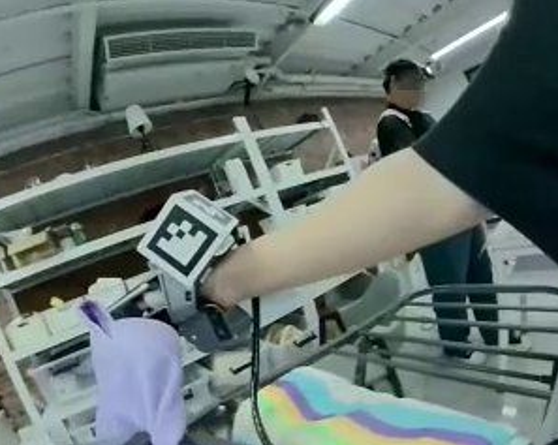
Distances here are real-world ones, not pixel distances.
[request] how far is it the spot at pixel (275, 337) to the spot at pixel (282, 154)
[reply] It comes to 1.96 meters.
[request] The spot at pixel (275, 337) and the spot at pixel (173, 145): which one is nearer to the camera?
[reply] The spot at pixel (275, 337), it seems.
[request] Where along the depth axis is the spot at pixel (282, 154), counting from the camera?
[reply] Looks like 3.19 meters.
